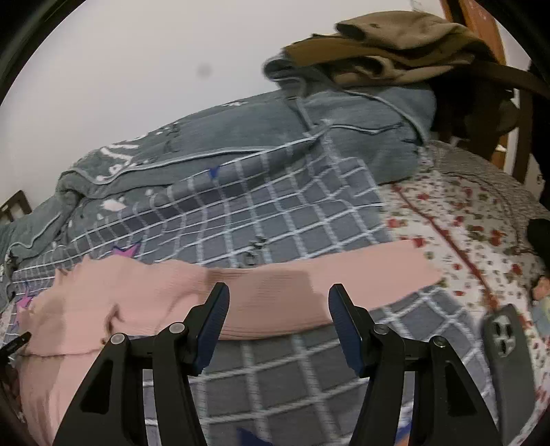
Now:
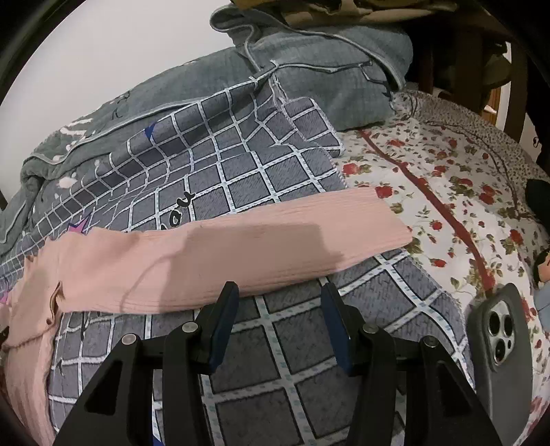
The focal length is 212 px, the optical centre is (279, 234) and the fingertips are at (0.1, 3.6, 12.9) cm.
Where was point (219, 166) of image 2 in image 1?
[287, 215]
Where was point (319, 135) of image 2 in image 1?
[365, 192]
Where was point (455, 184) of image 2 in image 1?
[470, 232]
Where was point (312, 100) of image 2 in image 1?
[359, 160]
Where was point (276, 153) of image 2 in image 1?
[334, 207]
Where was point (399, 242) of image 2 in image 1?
[431, 281]
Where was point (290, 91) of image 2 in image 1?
[341, 150]
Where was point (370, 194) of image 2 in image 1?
[409, 245]
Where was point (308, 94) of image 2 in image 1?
[355, 154]
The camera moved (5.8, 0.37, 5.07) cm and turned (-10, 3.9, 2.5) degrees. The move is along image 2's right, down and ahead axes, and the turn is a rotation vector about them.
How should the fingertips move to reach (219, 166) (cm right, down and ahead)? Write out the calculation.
Same point in image 1: (287, 215)
Lens distortion: too large to triangulate
Depth by eye ≈ 23.2 cm
Right of the camera ≈ -6.9 cm
Down from the camera ≈ -8.0 cm
Offset = (right, down, depth) - fingertips = (-6.9, -8.0, 23.2) - (0.1, 3.6, 12.9) = (-7.0, -11.6, 10.3) cm
Between the fingers? no
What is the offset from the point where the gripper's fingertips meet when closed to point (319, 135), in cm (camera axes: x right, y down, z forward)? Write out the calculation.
Same point in image 1: (365, 192)
Lens distortion: too large to triangulate
Depth by eye ≈ 24.8 cm
Right of the camera ≈ 5.2 cm
Down from the camera ≈ -12.7 cm
Offset = (right, down, depth) - fingertips = (5.2, -12.7, 24.8) - (0.1, 3.6, 12.9) = (5.1, -16.3, 11.9) cm
Between the fingers? no
